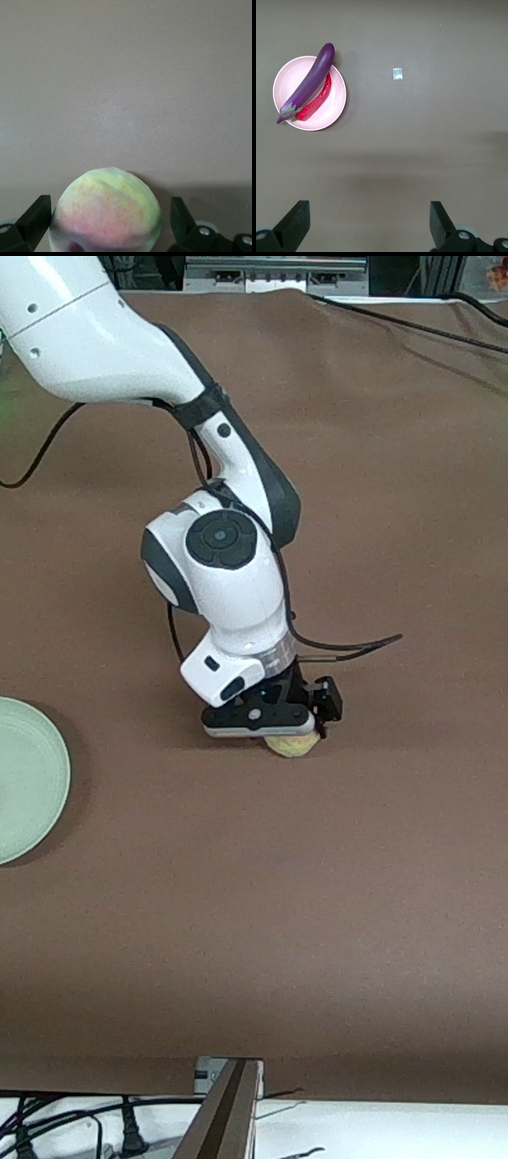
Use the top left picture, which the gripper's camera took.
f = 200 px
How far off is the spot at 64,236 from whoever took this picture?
Around 122 millimeters
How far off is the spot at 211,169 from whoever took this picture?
Around 166 millimeters
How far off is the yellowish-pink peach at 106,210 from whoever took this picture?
Around 121 millimeters
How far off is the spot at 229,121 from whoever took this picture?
Around 168 millimeters
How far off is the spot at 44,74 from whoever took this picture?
Around 218 millimeters
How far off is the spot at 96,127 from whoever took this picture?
Around 195 millimeters
